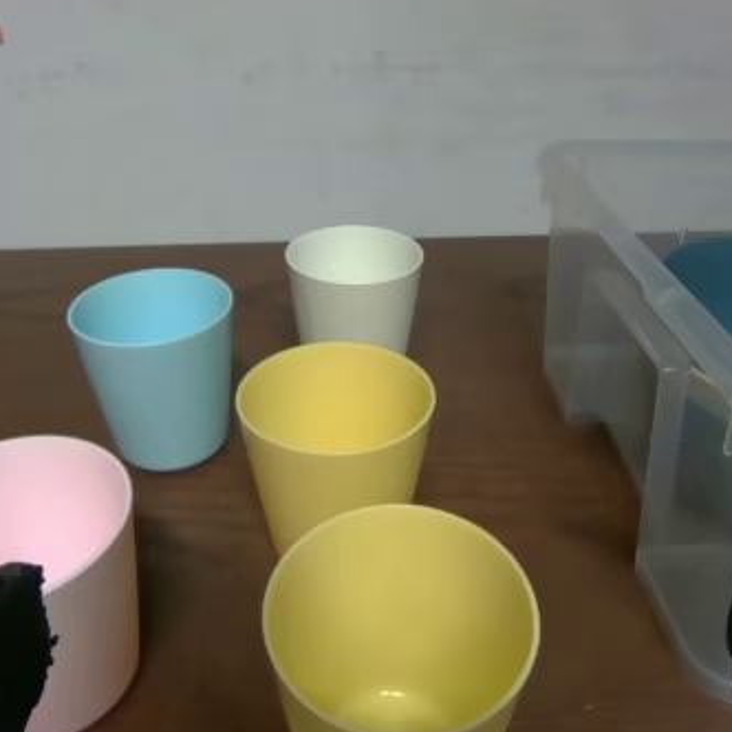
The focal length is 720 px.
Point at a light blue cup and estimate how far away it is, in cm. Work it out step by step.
Location: (153, 318)
Edges: (151, 270), (151, 468)
Size in pixels = 468 - 270 = 198 px
Physical size: about 9.9 cm
Distance from the camera = focal length * physical size / size in pixels = 720 * 9.9 / 198 = 36.0 cm
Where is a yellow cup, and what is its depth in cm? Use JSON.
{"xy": [334, 400], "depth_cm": 31.8}
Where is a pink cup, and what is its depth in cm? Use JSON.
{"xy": [25, 499], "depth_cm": 25.9}
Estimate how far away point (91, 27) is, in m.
0.503
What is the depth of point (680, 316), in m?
0.235
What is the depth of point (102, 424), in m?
0.392
